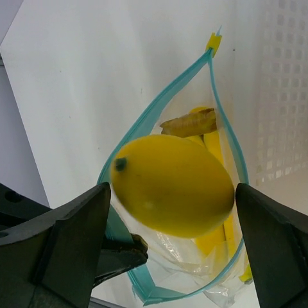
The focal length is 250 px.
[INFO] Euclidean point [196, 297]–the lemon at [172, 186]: 333 mm
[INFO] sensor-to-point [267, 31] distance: 157 mm
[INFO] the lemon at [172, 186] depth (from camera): 129 mm
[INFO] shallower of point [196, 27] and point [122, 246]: Point [122, 246]
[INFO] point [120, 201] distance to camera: 143 mm
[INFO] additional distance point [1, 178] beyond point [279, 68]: 519 mm
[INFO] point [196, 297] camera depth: 384 mm
